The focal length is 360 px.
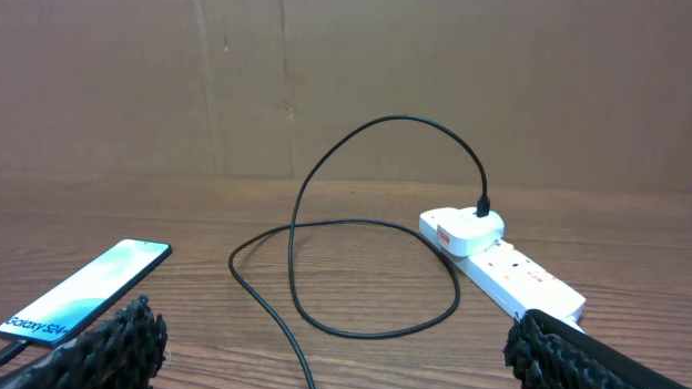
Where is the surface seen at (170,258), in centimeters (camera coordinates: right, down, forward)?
(-21.4, 7.8, 43.6)

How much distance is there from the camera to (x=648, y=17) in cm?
49.1

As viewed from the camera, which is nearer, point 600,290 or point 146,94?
point 600,290

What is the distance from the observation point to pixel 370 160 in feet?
2.057

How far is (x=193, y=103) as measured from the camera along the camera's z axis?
2.048 feet

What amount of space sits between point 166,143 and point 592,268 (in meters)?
0.687

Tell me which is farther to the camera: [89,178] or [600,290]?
[89,178]

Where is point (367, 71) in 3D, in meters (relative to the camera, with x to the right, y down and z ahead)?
(0.034, -0.194, 0.568)

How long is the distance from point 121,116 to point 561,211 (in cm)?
75.8

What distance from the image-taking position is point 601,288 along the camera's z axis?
1.235ft

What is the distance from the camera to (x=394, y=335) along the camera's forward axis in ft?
1.061

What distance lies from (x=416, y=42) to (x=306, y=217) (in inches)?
12.23

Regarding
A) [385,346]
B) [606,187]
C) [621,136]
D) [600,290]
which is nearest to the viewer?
[385,346]

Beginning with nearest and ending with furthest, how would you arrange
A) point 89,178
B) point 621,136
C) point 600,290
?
point 600,290 → point 621,136 → point 89,178

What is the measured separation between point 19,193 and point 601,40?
966 millimetres

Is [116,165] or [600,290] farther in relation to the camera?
[116,165]

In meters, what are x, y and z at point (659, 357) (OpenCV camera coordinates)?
(0.262, 0.137, 0.299)

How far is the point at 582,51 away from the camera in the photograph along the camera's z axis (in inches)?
20.39

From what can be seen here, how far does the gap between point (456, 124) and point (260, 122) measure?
13.02 inches

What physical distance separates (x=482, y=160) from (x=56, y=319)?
1.959 ft

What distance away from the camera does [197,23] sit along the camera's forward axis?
57.0 centimetres

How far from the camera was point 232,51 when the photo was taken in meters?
0.581

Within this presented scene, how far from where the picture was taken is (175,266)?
42.2 cm
